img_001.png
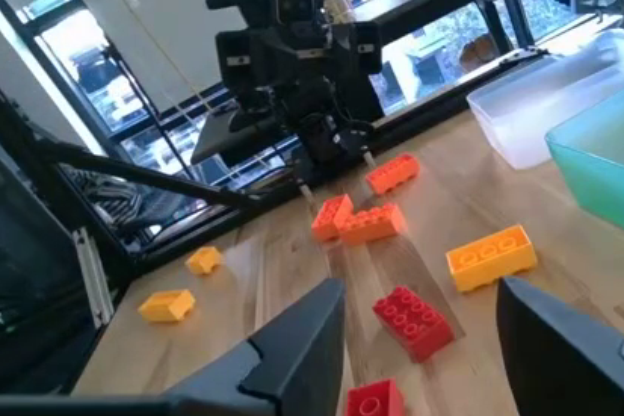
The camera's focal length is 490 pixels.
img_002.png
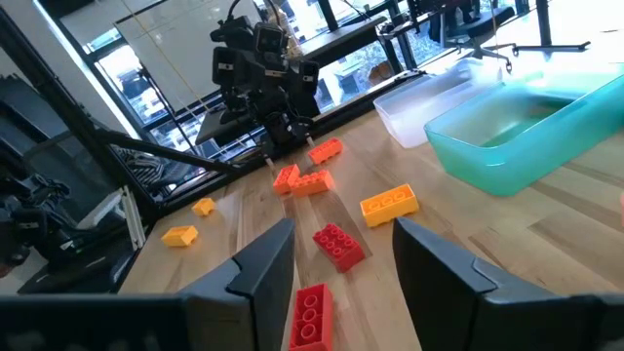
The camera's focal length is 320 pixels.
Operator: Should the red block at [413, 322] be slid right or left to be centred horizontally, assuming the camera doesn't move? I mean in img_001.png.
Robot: left
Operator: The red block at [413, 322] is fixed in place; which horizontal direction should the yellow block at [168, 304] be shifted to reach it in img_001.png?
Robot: right
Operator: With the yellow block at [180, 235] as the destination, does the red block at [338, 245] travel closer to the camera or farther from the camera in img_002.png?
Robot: farther
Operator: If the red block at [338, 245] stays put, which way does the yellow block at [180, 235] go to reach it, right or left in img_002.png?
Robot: right
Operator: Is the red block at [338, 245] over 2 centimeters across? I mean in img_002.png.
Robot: yes
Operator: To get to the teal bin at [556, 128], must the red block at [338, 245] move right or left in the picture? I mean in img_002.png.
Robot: right
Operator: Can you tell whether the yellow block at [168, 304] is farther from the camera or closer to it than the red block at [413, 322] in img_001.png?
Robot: farther
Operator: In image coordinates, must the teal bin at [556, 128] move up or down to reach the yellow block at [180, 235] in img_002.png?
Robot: down
